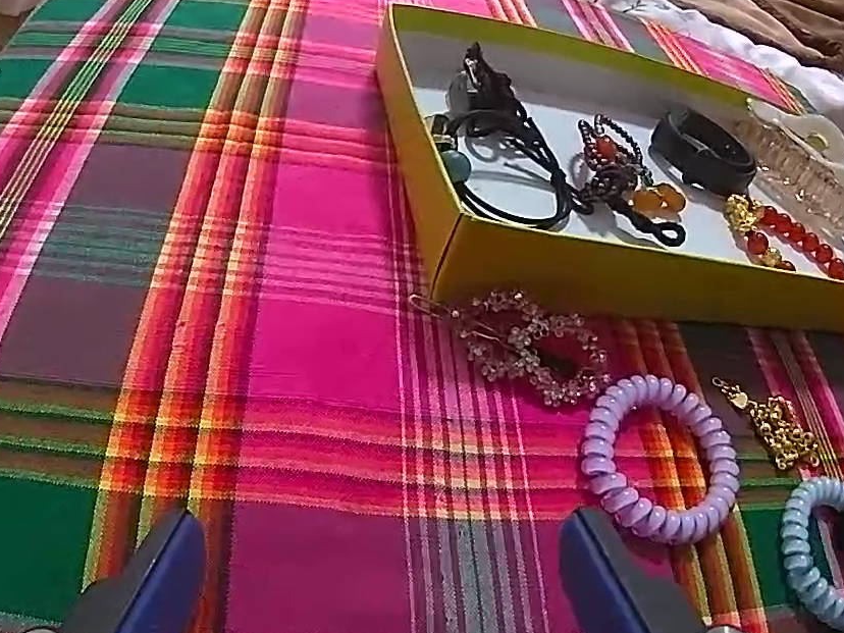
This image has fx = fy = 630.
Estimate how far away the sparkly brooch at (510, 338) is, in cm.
18.5
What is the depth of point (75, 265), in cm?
16.3
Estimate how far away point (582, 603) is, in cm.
10.2
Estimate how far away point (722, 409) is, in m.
0.185
